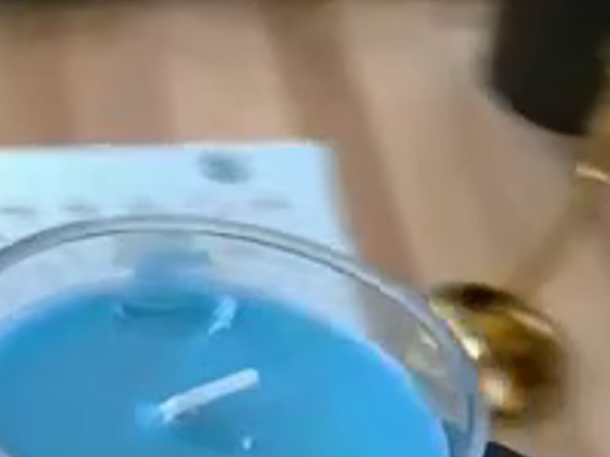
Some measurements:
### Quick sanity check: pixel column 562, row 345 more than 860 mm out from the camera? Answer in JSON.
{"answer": false}

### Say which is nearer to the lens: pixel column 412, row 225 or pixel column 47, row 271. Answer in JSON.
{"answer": "pixel column 47, row 271"}

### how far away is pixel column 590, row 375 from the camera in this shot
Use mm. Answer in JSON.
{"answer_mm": 446}

